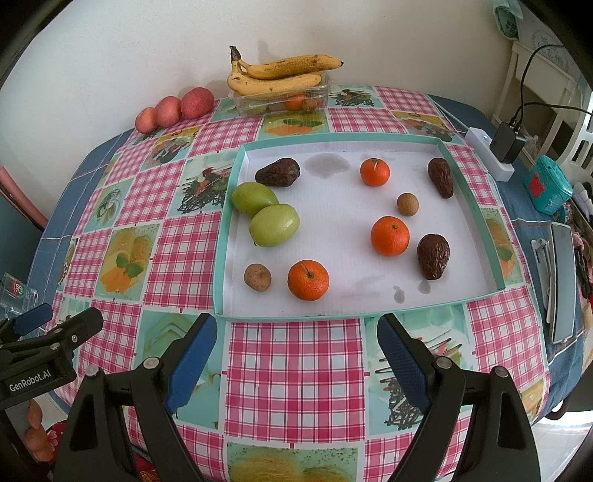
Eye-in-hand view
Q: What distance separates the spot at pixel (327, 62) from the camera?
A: 303 mm
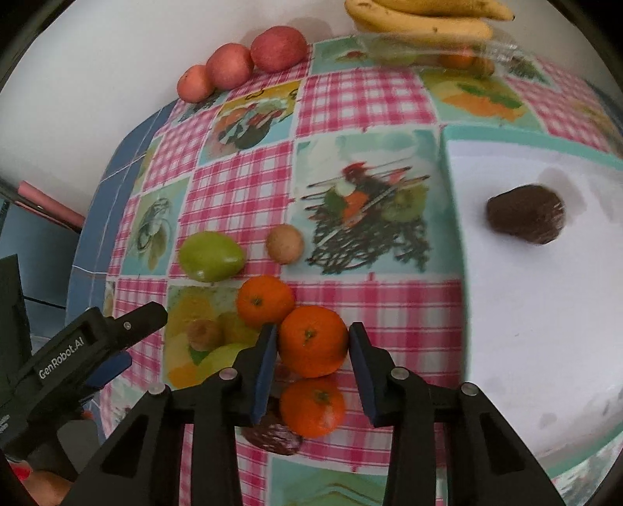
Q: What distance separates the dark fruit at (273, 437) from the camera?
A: 108 mm
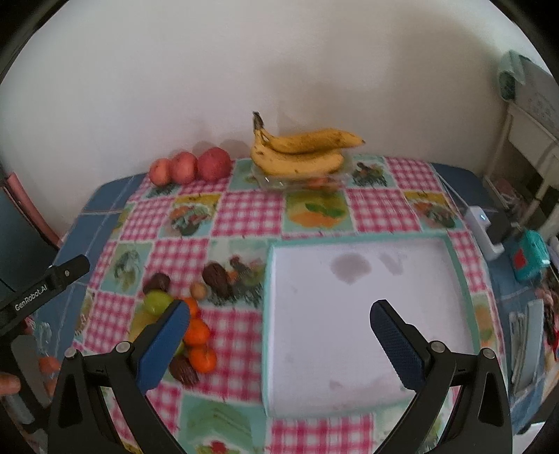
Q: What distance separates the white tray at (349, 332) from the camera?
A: 245 mm
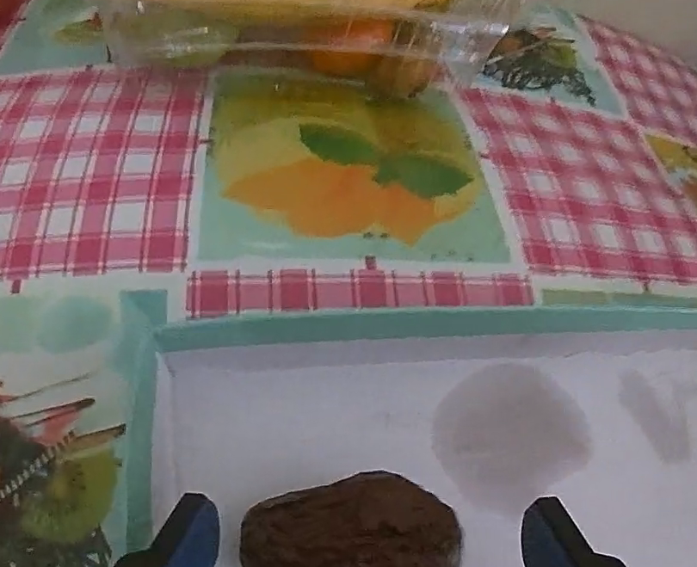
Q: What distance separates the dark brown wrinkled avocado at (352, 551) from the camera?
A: 109 mm
